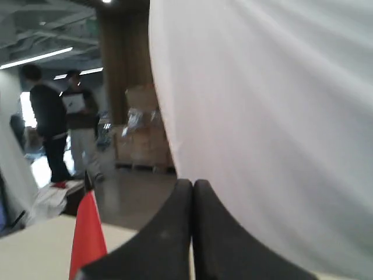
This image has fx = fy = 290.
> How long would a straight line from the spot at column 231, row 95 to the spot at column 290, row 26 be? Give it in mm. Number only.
182
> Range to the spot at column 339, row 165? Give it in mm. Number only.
609
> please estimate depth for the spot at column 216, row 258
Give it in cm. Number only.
6.3
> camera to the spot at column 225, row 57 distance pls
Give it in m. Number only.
0.635
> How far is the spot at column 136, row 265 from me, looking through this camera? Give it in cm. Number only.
5.7
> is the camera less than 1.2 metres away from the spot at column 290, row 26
yes
